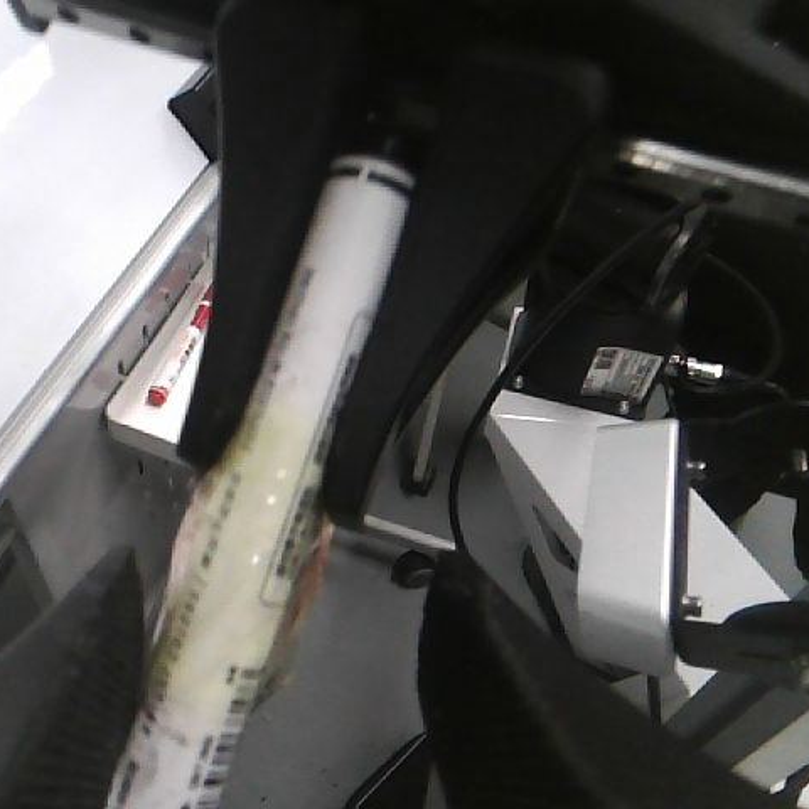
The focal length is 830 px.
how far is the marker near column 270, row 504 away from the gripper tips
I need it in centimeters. Distance is 1.8 centimeters.
